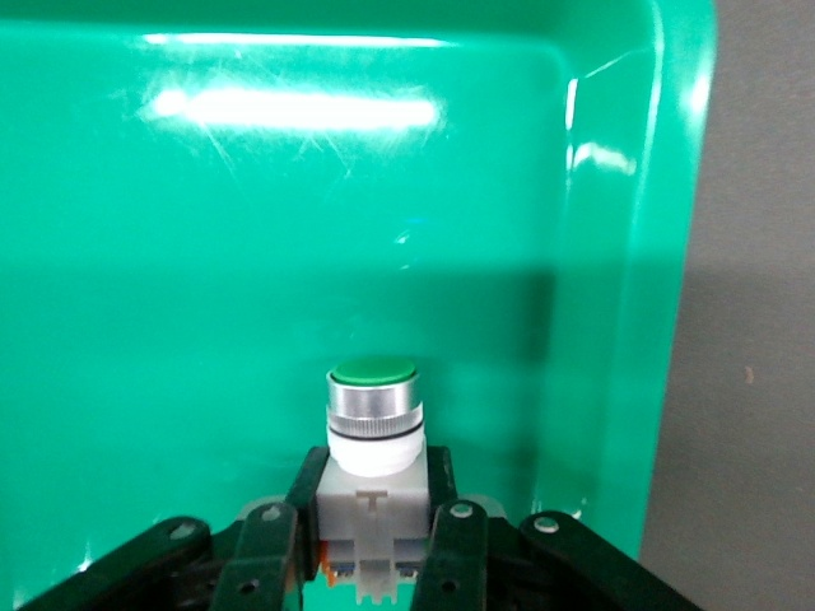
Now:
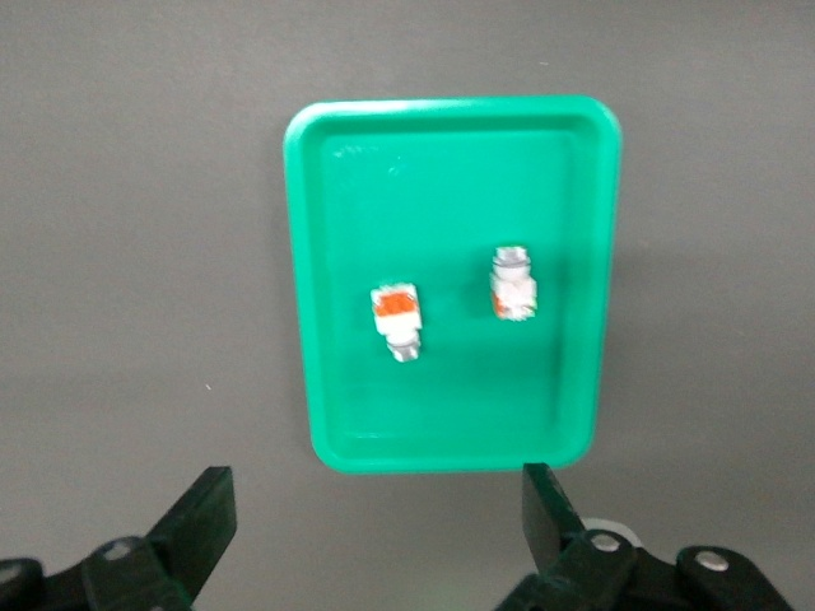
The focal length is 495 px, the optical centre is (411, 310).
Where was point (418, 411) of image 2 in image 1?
out of view
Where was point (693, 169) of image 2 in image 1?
out of view
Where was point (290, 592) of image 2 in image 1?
out of view
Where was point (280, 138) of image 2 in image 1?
out of view
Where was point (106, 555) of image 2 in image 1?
on the gripper
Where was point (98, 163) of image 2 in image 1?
out of view
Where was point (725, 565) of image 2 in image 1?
on the gripper
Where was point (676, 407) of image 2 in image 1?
out of view
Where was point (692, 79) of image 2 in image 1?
out of view
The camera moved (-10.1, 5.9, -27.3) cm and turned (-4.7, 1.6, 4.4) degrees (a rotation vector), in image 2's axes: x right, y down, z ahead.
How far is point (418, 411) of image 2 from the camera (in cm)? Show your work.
Match in image 1: out of view, so can't triangulate
Estimated depth ≈ 48.2 cm
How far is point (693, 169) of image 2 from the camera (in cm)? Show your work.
Match in image 1: out of view, so can't triangulate
Estimated depth ≈ 41.6 cm
